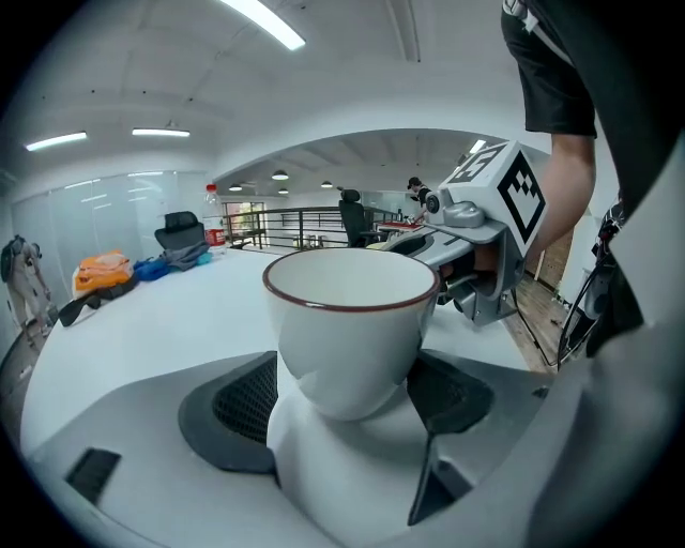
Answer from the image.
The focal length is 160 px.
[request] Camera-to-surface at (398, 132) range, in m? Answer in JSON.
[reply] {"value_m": 1.88}
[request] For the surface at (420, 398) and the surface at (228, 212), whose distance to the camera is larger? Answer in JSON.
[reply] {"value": "surface at (228, 212)"}
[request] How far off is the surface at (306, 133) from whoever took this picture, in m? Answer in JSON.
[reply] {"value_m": 2.32}
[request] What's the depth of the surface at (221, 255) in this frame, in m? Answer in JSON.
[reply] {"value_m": 0.44}
